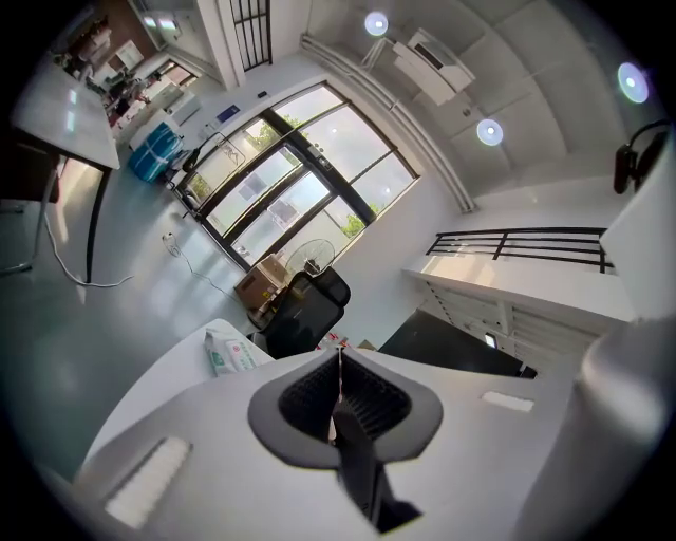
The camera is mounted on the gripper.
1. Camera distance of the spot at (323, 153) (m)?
2.932
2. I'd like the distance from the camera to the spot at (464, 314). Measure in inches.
112.5
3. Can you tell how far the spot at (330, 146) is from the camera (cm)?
294.0
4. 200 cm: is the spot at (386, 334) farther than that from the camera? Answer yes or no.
Yes.
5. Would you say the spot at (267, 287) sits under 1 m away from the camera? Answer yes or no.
No.
